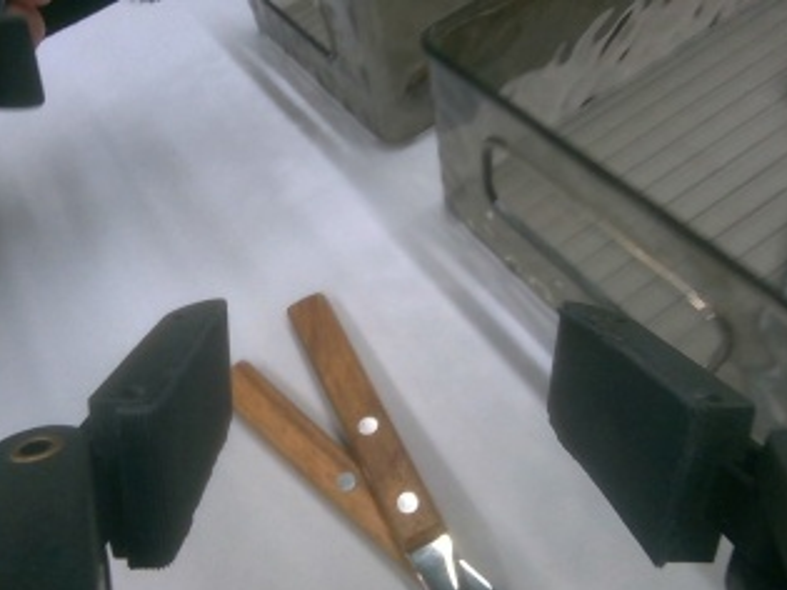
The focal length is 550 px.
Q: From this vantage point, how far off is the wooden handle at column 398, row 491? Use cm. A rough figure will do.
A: 15 cm.
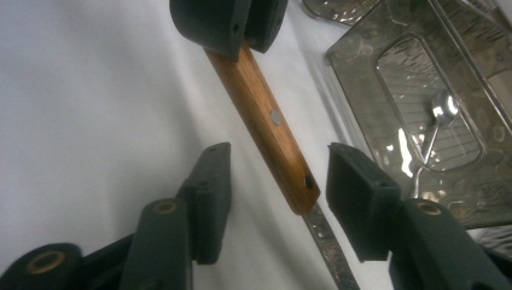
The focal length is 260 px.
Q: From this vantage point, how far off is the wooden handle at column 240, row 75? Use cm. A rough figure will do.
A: 9 cm.
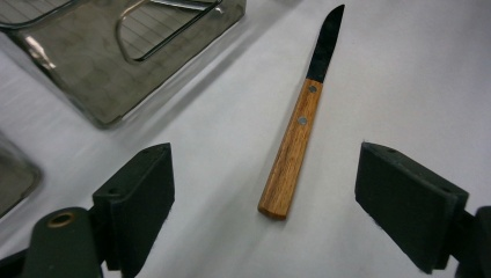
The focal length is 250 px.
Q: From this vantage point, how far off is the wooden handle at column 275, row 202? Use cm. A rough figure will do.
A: 13 cm.
